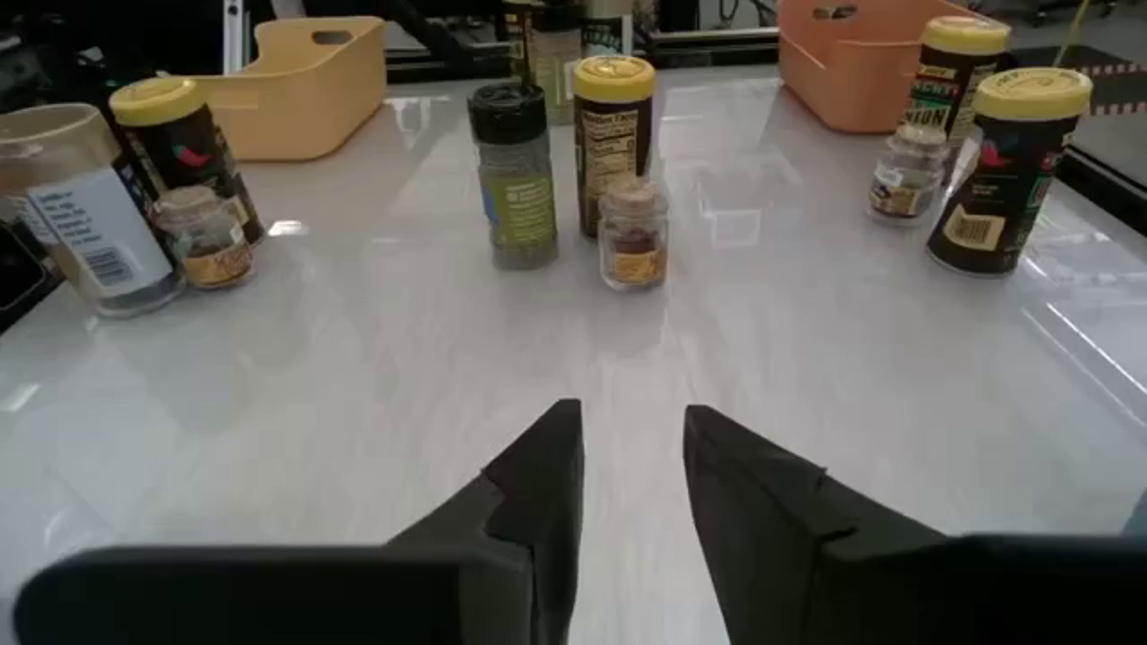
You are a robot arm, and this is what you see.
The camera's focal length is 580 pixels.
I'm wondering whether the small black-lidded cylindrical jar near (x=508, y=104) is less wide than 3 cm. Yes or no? No.
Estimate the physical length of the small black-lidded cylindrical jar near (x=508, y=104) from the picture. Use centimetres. That's around 11.3 cm.
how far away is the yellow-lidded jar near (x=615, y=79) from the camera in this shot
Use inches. Close to 13.4 in.
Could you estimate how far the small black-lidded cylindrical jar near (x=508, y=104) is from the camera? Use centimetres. 32.2 cm, roughly.
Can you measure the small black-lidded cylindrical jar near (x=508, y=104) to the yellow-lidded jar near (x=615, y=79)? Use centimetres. 6.7 cm
